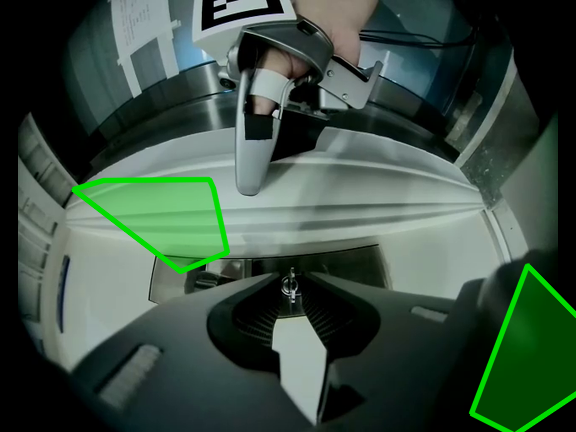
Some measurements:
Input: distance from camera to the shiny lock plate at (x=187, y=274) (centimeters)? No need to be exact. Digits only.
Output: 13
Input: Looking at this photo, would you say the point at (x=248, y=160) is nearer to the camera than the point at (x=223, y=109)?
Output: Yes
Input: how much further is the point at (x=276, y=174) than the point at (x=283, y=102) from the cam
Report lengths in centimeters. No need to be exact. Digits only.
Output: 8
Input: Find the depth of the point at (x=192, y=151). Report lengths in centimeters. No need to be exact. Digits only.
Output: 21
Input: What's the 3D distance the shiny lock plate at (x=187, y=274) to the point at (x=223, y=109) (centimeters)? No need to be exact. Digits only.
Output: 35
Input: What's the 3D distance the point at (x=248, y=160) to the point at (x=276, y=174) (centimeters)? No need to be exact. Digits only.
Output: 7
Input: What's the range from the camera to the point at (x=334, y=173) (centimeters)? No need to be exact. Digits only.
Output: 16
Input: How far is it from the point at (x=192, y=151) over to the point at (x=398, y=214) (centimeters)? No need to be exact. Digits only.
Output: 39
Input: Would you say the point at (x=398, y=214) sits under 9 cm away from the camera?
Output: No
